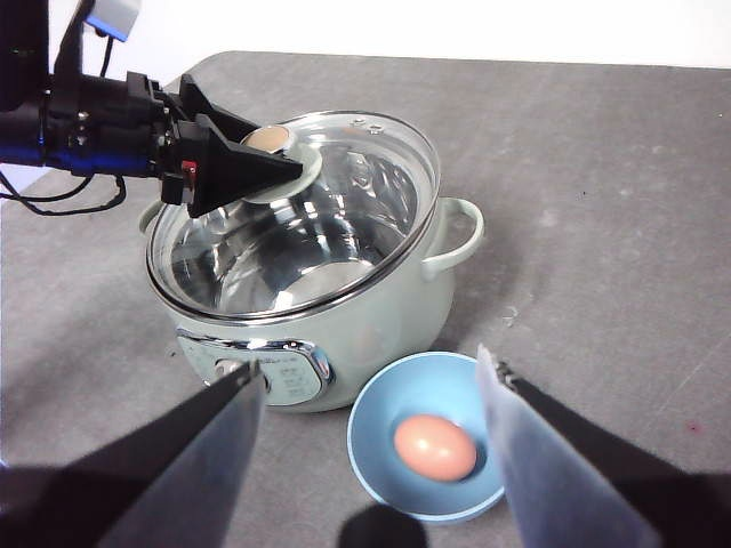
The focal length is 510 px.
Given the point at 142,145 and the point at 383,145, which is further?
the point at 383,145

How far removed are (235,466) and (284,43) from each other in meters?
1.016

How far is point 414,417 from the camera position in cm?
38.2

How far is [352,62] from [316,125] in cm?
50.8

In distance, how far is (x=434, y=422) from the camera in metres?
0.370

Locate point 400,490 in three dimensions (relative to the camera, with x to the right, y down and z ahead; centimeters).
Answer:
(1.8, 15.1, 35.8)

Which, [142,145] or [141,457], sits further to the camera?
[142,145]

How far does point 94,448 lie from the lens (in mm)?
446

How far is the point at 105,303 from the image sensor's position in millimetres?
576

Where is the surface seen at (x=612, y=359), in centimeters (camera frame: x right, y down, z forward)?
(19.3, 7.0, 41.9)

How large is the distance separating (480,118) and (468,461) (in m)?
0.497

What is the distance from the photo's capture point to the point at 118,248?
2.119ft

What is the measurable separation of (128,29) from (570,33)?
0.627 m

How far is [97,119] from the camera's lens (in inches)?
12.22

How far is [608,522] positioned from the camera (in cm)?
7.7

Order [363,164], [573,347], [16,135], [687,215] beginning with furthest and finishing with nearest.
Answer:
[687,215] → [363,164] → [573,347] → [16,135]

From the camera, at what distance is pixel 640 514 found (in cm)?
6.9
